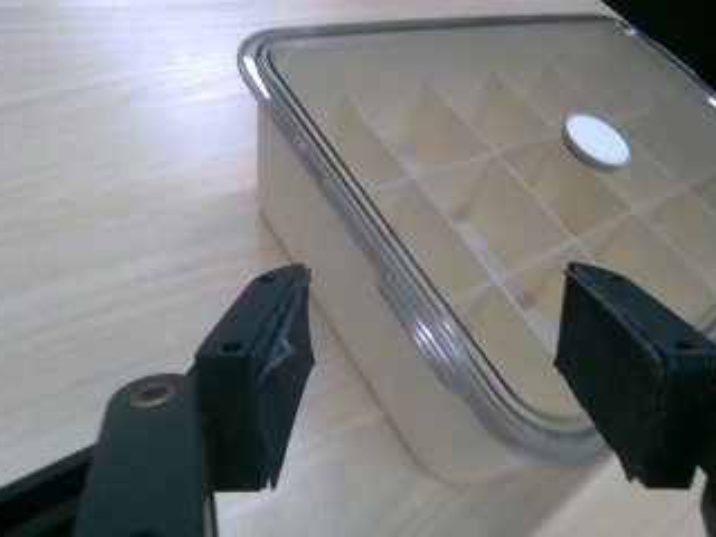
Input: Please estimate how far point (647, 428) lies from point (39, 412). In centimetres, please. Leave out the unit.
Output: 19.7
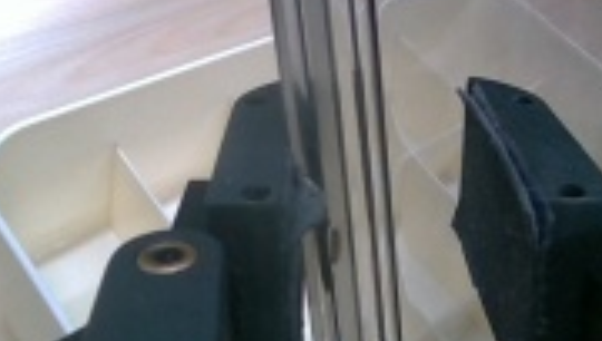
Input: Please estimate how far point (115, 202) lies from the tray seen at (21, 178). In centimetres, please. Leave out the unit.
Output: 5.0
